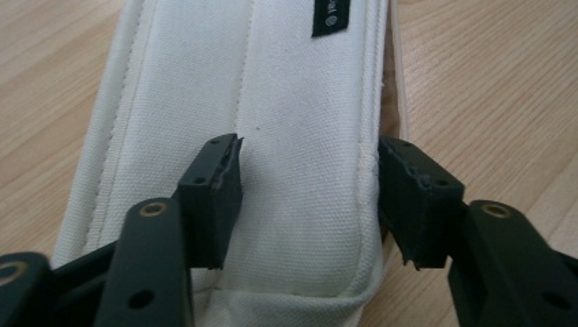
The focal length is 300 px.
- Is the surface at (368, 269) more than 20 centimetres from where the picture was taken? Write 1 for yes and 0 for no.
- 0
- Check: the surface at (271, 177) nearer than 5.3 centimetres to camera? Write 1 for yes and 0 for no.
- 0
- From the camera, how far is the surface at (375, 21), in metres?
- Approx. 0.118 metres
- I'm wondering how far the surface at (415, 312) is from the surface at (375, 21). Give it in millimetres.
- Approx. 113 millimetres
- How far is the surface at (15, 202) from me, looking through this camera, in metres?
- Approx. 0.124 metres
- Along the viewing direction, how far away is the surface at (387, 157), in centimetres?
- Approx. 8.8 centimetres
